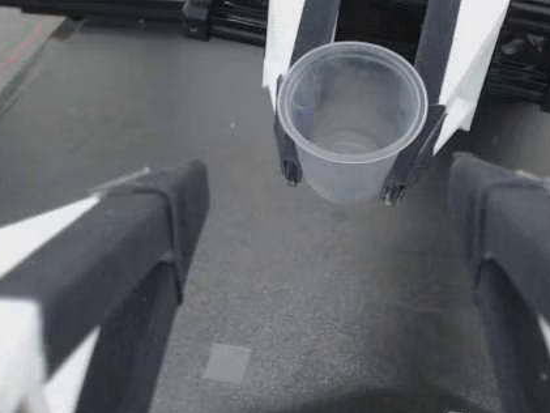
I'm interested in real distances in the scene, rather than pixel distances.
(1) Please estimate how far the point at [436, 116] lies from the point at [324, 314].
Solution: 17.3 cm
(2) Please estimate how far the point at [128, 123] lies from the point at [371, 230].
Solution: 19.0 cm
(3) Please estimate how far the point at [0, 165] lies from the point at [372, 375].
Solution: 27.6 cm
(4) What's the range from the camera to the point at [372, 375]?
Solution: 38.3 cm
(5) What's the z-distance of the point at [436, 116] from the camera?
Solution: 26.4 cm
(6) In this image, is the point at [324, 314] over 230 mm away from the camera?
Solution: yes
